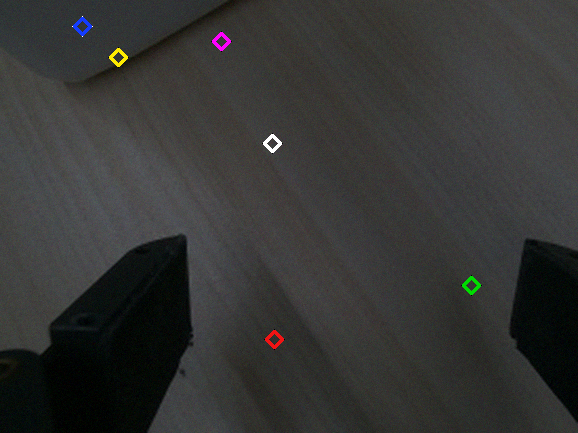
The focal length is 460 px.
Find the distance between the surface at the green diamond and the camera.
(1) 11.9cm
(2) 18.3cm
1
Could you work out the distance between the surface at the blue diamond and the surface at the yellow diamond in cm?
1.7cm
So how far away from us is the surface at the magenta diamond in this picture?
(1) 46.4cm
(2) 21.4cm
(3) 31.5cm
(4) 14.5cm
4
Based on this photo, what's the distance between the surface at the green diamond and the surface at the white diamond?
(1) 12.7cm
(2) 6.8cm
2
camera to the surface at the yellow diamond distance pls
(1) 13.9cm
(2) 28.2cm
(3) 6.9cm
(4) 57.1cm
1
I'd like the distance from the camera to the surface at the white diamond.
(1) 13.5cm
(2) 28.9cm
1
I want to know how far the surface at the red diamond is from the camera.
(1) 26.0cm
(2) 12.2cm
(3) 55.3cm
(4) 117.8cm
2
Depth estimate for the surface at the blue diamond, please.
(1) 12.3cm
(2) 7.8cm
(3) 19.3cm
1
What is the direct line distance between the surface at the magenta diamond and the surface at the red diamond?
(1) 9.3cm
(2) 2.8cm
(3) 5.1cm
1
